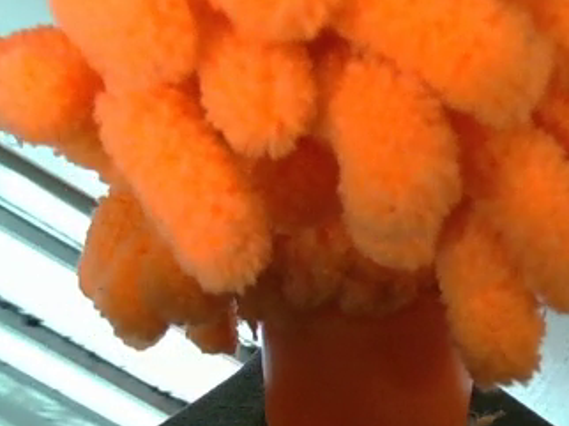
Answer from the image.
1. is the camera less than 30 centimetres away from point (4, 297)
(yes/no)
Yes.
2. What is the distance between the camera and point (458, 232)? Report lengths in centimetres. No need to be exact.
Estimated at 6 centimetres.
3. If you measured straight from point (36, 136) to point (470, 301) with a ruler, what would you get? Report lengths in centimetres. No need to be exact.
approx 4 centimetres
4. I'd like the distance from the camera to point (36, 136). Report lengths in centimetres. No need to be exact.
Estimated at 7 centimetres.
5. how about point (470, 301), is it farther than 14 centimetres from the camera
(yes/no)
No.
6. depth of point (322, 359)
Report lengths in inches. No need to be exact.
Point (322, 359) sits about 3 inches away.
